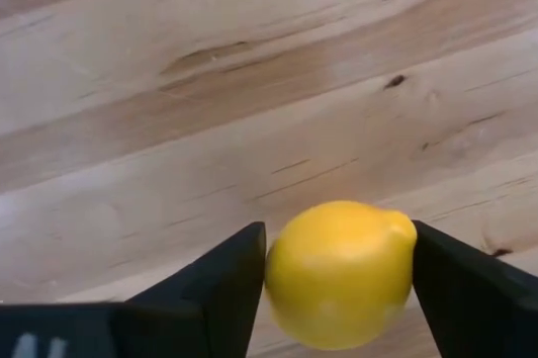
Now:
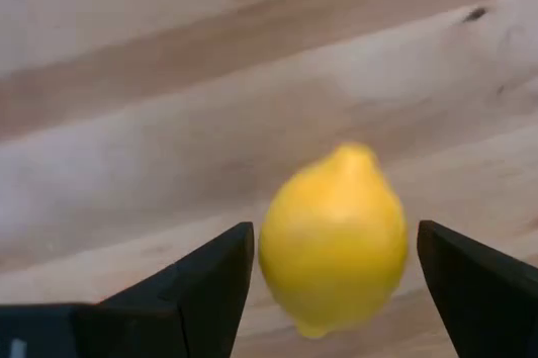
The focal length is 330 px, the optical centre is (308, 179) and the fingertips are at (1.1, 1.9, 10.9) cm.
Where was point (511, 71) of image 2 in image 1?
[432, 130]
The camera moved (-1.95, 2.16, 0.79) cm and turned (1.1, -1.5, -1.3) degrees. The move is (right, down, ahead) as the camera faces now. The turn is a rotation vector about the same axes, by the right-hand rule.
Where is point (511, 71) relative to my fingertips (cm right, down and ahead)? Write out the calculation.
Same point in image 1: (432, 130)
Lens distortion: small
Without the rotation = (432, 130) rotated by (-1.1, 1.5, 1.3) degrees = (443, 139)
Shift in x = 443 - 511 = -68 px
Pixels from centre = 443 - 308 = 135 px
Depth = (focal length · move right - pixels from centre · move ahead) / shift = (330 · (-1.95) - 135 · 0.79) / (-68) = (-643.5 - 106.65) / (-68) = -750.15 / (-68) = 11.0 cm
Right of the camera = (x - centre x) · depth / focal length = (511 - 308) · 11.0 / 330 = 6.8 cm
Down from the camera = (y - centre y) · depth / focal length = (71 - 179) · 11.0 / 330 = -3.6 cm
Offset = (right, down, depth) - fingertips = (6.8, -3.6, 11.0) - (1.1, 1.9, 10.9) = (5.7, -5.5, 0.1) cm
If I closed now, would that point be between the fingertips? no
